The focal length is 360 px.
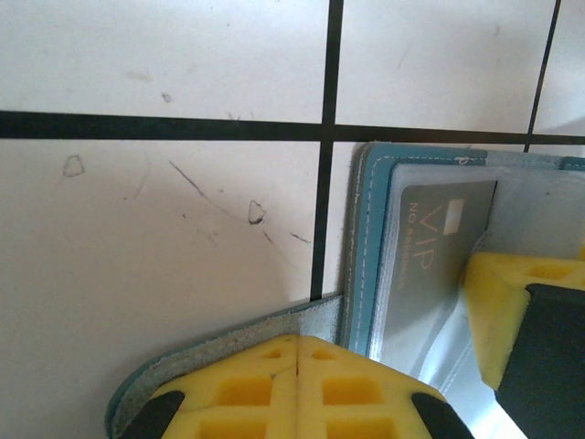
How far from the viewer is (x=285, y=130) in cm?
7.7

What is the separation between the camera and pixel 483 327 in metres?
0.102

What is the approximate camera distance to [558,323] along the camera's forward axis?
0.257ft

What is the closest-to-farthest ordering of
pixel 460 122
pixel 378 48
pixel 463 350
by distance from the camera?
pixel 378 48 → pixel 460 122 → pixel 463 350

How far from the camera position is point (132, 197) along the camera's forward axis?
6.3 cm

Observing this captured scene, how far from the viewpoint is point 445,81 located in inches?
4.04

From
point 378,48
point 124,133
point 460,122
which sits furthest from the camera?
point 460,122

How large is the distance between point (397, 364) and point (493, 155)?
2.95 inches

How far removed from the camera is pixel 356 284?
0.095 metres

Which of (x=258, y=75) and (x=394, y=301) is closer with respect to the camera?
(x=258, y=75)

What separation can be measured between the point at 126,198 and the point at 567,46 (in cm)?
16.5

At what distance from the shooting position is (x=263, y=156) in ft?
0.250

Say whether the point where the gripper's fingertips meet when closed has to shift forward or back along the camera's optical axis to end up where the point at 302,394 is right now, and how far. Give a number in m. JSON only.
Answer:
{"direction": "back", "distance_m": 0.031}

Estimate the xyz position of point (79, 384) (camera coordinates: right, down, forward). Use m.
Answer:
(-0.039, 0.030, 0.066)

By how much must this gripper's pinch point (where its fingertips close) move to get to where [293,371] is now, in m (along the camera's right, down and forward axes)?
(-0.001, -0.005, -0.023)

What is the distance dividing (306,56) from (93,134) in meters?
0.045

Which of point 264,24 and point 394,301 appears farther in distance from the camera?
point 394,301

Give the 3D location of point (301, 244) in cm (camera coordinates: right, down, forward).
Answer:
(0.3, 0.6, 8.8)

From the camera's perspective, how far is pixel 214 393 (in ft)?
0.215

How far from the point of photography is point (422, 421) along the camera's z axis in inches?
2.18

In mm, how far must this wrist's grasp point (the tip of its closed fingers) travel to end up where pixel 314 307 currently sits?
13

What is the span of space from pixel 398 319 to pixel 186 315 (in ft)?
0.208

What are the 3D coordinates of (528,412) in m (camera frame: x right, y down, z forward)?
(0.059, 0.047, 0.089)

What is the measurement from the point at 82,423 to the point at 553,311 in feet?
0.328

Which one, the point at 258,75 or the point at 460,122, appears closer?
the point at 258,75

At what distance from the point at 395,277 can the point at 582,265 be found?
0.168 feet

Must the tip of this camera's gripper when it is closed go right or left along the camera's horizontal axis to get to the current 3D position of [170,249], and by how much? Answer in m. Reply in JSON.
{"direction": "left", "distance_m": 0.025}
